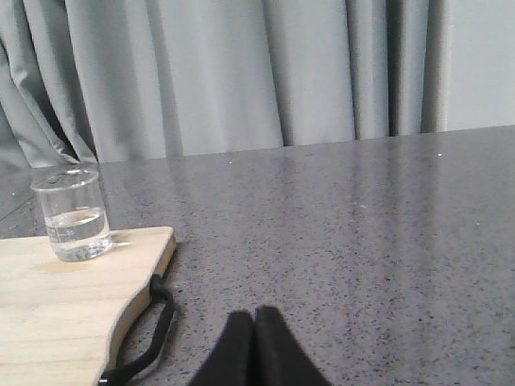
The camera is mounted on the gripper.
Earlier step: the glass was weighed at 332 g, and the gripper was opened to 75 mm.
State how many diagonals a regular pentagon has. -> five
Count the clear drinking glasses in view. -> one
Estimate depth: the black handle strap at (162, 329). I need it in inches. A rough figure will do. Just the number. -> 11
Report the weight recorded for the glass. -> 332 g
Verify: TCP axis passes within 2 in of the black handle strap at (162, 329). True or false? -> false
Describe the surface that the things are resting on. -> They are on a dark grey speckled tabletop.
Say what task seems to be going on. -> handling a glass on a board
